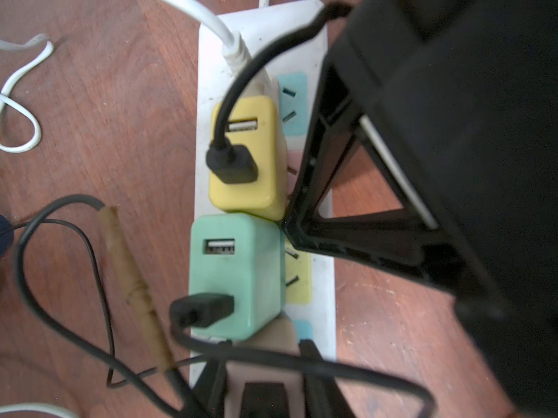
[request] Let me know the depth of the yellow adapter located at column 268, row 153. Give it in cm. Return JSON.
[reply] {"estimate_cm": 9.0}
[request] Distance between the green adapter located at column 233, row 274 and the yellow adapter located at column 268, row 153 please
Give it in cm. Return JSON.
[reply] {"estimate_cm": 4.4}
[request] depth of pixel column 21, row 110 relative to pixel column 209, row 285, how much more
Give it in cm. Return JSON.
[reply] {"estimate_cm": 11.7}
[request] Range to the green adapter located at column 233, row 274, in cm? Return JSON.
[reply] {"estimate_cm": 8.4}
[request] Pixel column 225, row 324 vs pixel column 82, row 58: is the first one nearer the camera? Return JSON.
[reply] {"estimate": true}
[request] How far does the camera sit from pixel column 431, row 327, in cm? Return JSON.
[reply] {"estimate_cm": 13.7}
[request] Camera distance of pixel column 63, row 299, in cm? Return JSON.
[reply] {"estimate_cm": 18.2}
[request] Tell me the distance from the viewpoint to pixel column 246, row 274. Give it in cm. Return JSON.
[reply] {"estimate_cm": 8.4}
